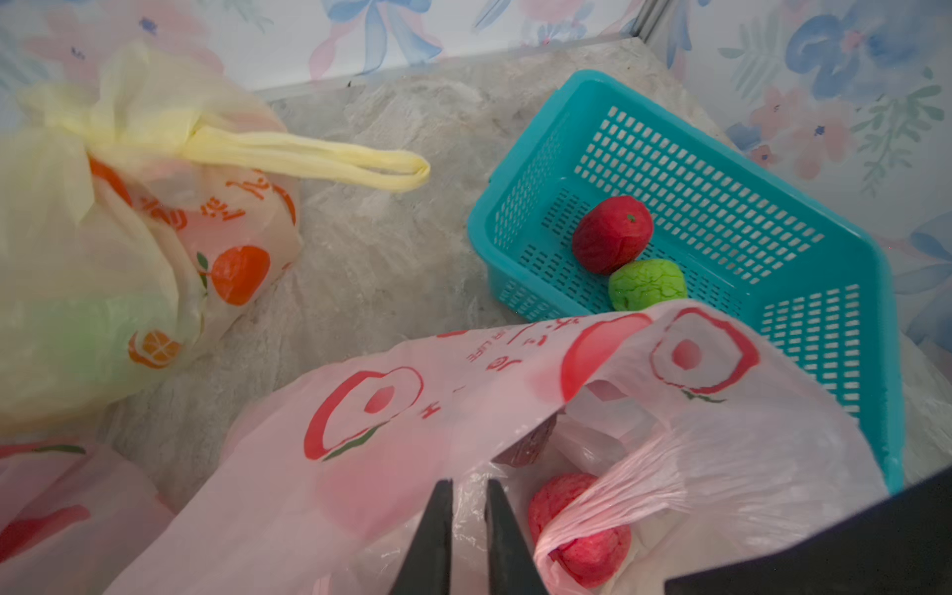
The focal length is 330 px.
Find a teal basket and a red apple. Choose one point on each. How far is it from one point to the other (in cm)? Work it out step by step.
Teal basket: pixel (775, 261), depth ≈ 37.5 cm
Red apple: pixel (613, 232), depth ≈ 32.6 cm
Offset in the image plane ≈ 20.6 cm
Depth offset = 37.5 - 32.6 = 4.9 cm
Distance = sqrt(offset in the image plane^2 + depth offset^2) = sqrt(20.6^2 + 4.9^2) = 21.2 cm
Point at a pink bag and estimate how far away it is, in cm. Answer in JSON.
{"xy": [84, 513], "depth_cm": 17.1}
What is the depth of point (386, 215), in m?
0.35
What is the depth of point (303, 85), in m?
0.40
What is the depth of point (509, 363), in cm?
14.3
